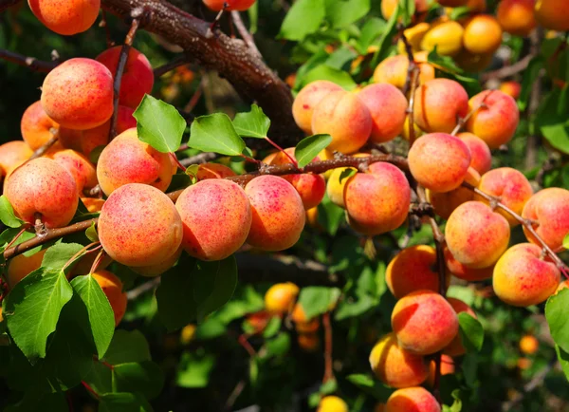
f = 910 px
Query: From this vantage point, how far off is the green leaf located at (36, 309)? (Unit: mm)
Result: around 523 mm
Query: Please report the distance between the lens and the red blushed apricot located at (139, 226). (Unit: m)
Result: around 0.502 m
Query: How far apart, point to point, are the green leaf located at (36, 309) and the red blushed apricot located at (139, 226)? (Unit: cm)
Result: around 8.2 cm
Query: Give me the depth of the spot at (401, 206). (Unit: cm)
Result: around 62.8 cm
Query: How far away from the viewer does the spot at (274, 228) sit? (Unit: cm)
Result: around 55.6 cm
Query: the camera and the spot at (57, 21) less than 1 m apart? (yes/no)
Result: yes
